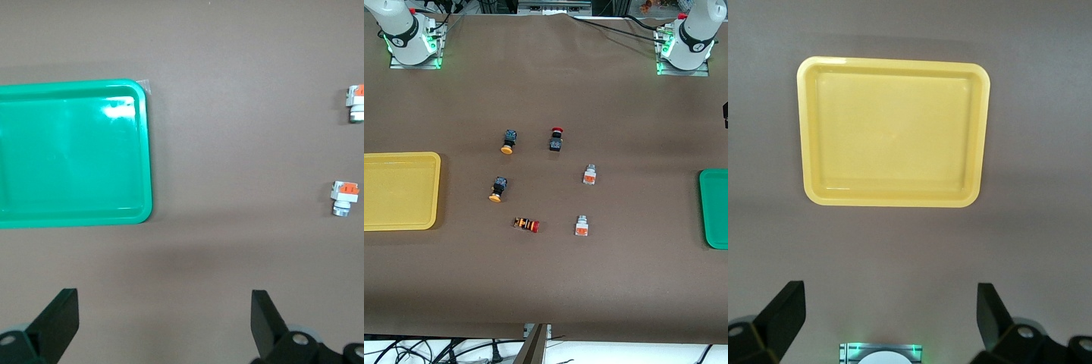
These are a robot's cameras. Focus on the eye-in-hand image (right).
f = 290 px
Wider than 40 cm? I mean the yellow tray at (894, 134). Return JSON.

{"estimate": false}

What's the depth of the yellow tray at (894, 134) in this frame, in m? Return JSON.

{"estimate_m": 0.554}

